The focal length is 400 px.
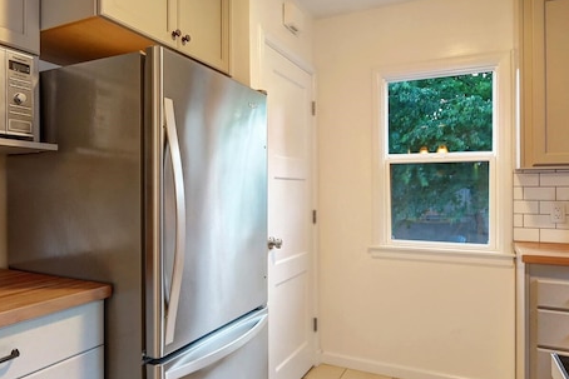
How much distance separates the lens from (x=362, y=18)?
278cm

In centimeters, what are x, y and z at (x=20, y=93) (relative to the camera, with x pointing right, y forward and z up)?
(-89, 132, 33)

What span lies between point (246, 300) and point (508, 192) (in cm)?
175

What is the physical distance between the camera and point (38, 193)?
1460 millimetres

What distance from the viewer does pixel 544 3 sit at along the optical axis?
2124 mm

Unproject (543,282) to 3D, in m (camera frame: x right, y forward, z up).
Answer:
(1.18, 1.91, -0.42)

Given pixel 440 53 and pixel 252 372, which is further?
pixel 440 53

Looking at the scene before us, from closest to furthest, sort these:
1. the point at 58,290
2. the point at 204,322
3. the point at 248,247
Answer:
the point at 58,290
the point at 204,322
the point at 248,247

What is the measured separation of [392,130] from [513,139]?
2.37 feet

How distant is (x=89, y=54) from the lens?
1.67m

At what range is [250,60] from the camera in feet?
6.58

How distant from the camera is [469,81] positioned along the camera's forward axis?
2619mm

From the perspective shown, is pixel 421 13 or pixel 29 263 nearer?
pixel 29 263

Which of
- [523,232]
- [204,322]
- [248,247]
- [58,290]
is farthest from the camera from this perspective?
[523,232]

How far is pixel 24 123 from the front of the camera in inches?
52.4

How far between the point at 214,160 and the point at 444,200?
5.85ft

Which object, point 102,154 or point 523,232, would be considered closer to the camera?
point 102,154

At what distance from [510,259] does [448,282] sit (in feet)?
1.26

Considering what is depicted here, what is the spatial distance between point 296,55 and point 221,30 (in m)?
0.70

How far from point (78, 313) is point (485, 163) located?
240 cm

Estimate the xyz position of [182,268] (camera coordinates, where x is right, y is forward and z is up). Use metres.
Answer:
(-0.33, 1.31, -0.26)

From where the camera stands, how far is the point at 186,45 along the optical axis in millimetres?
1717

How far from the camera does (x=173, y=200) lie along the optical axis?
128cm
